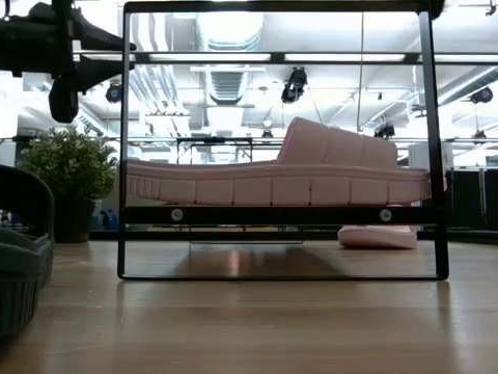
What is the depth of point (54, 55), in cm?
39.8
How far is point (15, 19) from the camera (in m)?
0.40
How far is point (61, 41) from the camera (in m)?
0.48
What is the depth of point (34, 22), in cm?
41.0
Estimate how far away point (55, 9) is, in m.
0.36
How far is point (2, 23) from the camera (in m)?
0.38
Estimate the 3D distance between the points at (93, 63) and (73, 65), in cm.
2.6
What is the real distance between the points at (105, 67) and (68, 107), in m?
0.07
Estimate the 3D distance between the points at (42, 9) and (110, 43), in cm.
10.4
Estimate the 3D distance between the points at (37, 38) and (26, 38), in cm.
1.2
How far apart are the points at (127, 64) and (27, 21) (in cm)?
12.3
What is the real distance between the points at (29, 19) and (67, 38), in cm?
4.9
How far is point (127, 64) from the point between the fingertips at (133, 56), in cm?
1.4
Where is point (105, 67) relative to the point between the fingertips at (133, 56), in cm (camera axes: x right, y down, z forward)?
-3.5, 1.7, -0.9
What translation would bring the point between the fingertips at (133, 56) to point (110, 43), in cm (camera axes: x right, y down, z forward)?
-1.8, -0.1, -4.0
